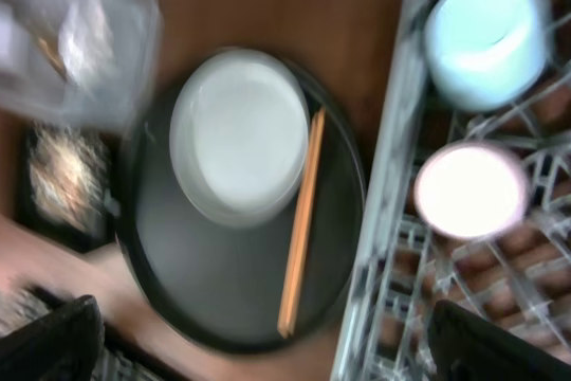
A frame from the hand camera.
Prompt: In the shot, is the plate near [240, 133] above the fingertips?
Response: yes

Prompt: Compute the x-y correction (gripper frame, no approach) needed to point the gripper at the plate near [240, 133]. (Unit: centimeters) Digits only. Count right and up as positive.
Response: -3, -4

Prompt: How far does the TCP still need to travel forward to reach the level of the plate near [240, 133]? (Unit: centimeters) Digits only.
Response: 33

